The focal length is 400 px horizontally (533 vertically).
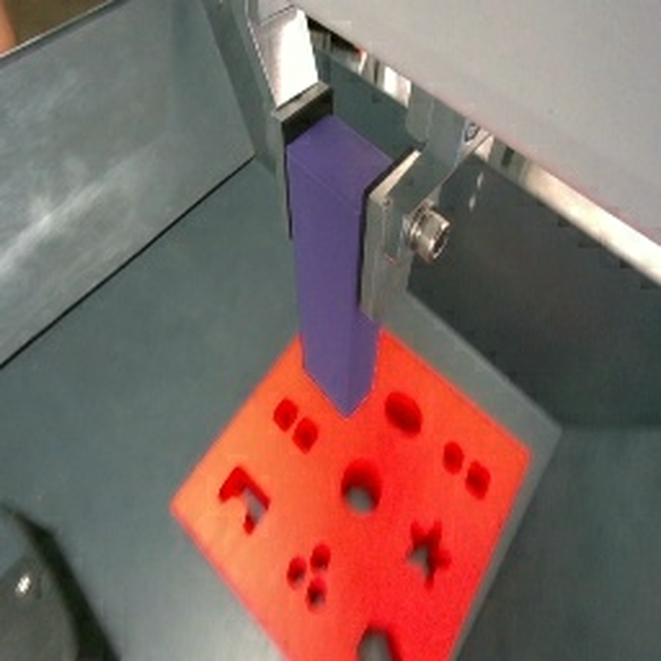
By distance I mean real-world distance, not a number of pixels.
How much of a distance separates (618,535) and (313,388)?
0.272m

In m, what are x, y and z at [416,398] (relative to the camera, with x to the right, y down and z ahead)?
(0.090, 0.050, 0.388)

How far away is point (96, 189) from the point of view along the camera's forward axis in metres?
0.501

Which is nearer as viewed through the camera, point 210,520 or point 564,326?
point 210,520

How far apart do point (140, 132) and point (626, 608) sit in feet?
2.040

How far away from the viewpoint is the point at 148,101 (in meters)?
0.532

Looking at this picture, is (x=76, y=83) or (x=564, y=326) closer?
(x=564, y=326)

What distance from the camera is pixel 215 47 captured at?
0.574 metres

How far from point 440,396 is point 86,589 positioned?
1.157 feet

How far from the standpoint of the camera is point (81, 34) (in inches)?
19.35

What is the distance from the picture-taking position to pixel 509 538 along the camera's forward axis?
38.2 cm

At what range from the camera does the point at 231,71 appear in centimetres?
57.6

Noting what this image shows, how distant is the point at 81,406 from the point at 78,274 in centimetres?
13.1

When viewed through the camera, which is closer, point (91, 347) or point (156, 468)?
point (156, 468)

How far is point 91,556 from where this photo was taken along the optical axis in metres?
0.372

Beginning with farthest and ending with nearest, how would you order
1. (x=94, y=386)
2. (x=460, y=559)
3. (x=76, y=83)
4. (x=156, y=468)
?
(x=76, y=83), (x=94, y=386), (x=156, y=468), (x=460, y=559)

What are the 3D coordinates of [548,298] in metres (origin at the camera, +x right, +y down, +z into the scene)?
(0.217, -0.023, 0.385)

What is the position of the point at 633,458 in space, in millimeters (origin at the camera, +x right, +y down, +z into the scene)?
(279, 86, 358)

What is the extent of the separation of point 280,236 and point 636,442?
426 millimetres

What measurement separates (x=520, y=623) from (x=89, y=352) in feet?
1.586

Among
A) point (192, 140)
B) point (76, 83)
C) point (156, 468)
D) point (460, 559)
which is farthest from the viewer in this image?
point (192, 140)

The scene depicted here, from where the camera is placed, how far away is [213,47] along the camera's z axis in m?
0.572

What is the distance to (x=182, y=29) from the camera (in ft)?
1.805
